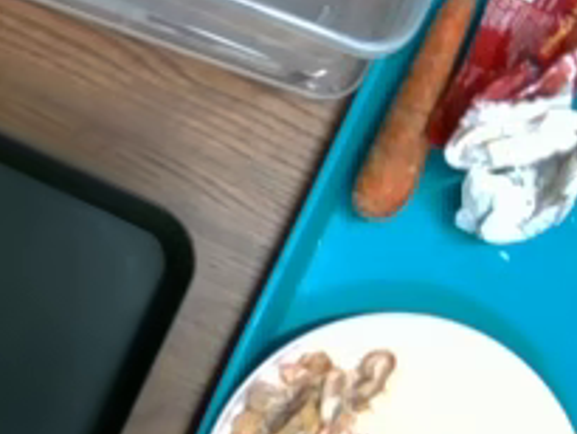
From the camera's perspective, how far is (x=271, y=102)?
44.8cm

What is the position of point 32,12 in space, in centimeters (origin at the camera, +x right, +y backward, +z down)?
(-12.3, -42.6, -9.7)

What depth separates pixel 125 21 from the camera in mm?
428

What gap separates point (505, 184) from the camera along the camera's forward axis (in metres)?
0.43

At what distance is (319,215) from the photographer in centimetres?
43.9

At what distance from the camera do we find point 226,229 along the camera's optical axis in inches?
17.32

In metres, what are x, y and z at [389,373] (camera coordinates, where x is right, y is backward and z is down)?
(0.046, -0.439, 0.074)

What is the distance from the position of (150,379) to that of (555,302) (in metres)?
0.20

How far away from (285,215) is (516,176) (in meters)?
0.11

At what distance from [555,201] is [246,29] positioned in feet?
0.53

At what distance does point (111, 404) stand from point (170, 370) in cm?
3.2

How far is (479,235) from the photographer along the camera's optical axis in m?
0.45

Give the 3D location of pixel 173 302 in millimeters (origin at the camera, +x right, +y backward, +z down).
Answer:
(-56, -429, 41)

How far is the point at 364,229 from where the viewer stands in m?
0.45

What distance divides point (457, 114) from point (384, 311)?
0.10 metres

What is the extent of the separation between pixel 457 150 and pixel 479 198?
0.079ft

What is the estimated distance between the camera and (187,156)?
438mm

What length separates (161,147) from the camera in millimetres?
436
